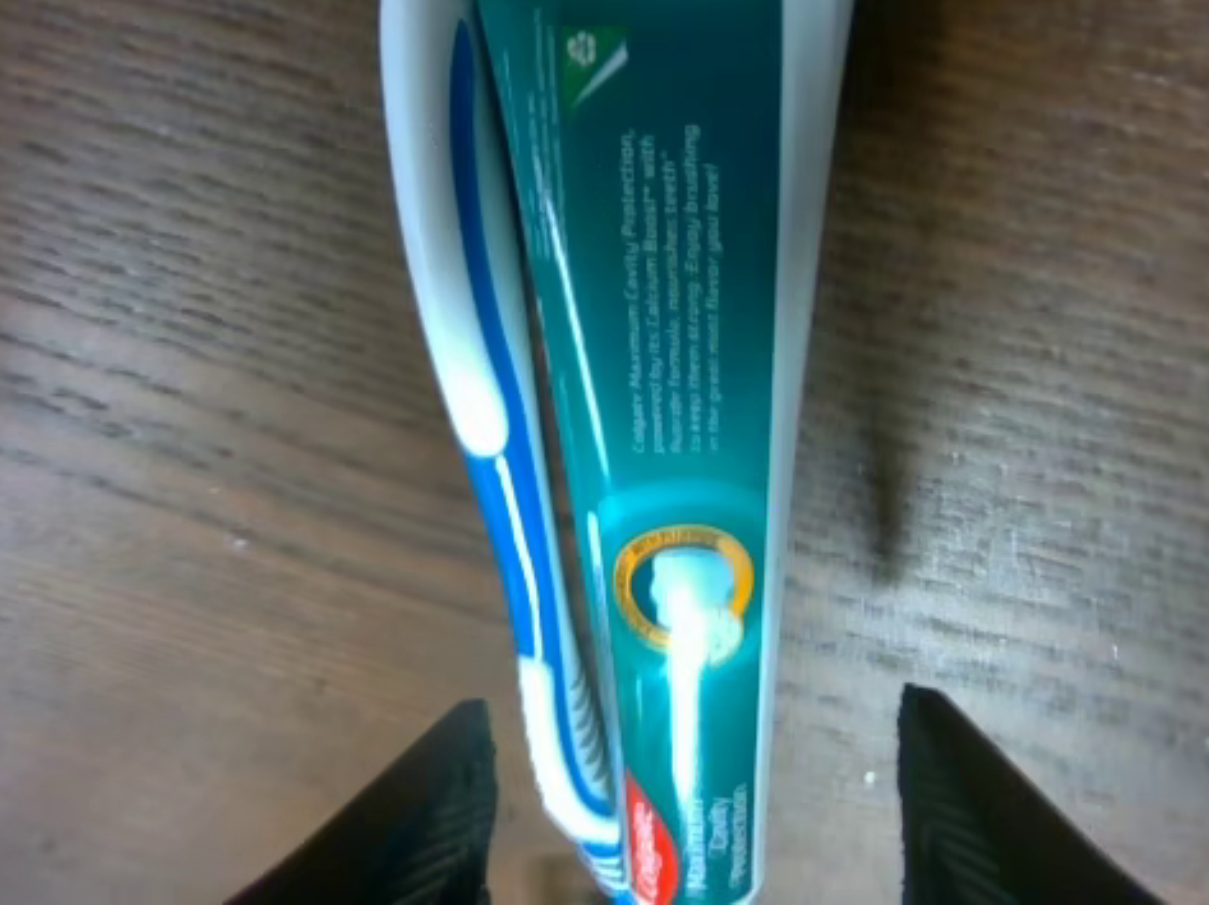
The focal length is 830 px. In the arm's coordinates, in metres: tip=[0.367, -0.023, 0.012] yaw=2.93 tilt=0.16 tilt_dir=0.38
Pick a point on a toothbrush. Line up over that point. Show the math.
Toothbrush: pixel (453, 193)
Spot straight below the gripper: (664, 740)
Gap right in the image ≈ -0.021 m
Gap up in the image ≈ 0.060 m
Image right, in the arm's axes = (cos(yaw), sin(yaw)) = (cos(2.93), sin(2.93)) = (-0.978, 0.210)
Image up, in the arm's axes = (-sin(yaw), cos(yaw)) = (-0.210, -0.978)
Move = gap right * image right + gap up * image up = -0.021 * (-0.978, 0.210) + 0.060 * (-0.210, -0.978) = (0.008, -0.063) m
New position = tip + move = (0.367, -0.023) + (0.008, -0.063) = (0.375, -0.086) m
Distance to move = sqrt(0.008^2 + (-0.063)^2) = 0.064 m
Lined up to begin with (within 0.02 m)? 0.064 >= 0.02, so no
